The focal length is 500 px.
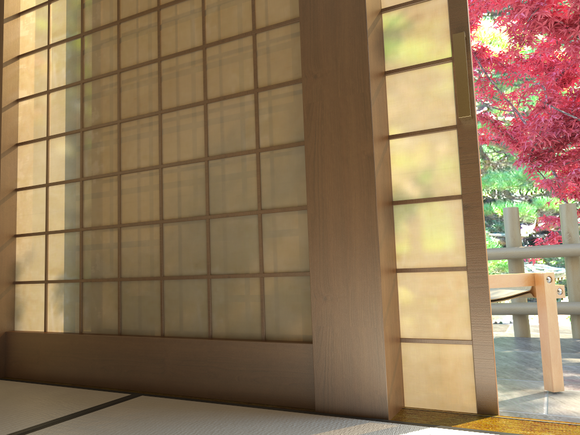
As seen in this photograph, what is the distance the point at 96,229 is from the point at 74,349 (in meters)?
0.57

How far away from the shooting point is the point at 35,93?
2.70 m

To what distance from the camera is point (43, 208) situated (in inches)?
103

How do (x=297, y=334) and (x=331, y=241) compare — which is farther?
(x=297, y=334)

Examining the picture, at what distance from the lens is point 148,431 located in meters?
1.58

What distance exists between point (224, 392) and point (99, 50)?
175cm

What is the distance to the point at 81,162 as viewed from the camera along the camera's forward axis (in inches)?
98.3

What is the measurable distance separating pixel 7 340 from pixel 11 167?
91 centimetres

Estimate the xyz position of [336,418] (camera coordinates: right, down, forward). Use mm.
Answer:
(152, 657, 1638)

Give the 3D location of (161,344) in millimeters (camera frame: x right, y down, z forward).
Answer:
(-543, 538, 2127)

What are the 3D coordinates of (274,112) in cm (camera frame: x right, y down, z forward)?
(-6, -42, 201)

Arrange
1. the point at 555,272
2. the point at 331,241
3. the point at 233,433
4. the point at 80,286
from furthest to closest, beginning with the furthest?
1. the point at 555,272
2. the point at 80,286
3. the point at 331,241
4. the point at 233,433

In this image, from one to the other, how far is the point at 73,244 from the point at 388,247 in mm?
1594

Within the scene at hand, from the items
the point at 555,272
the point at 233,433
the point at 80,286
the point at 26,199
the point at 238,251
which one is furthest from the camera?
the point at 555,272

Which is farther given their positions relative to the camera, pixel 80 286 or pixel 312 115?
pixel 80 286

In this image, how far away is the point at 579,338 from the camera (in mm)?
3762

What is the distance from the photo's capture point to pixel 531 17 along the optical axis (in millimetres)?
3825

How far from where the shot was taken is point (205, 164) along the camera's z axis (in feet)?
7.03

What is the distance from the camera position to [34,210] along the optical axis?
2.65 metres

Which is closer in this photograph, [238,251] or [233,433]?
[233,433]

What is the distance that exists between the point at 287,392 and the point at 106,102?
1616 mm

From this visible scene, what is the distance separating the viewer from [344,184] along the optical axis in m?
1.75

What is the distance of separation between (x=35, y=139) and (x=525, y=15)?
11.5 feet
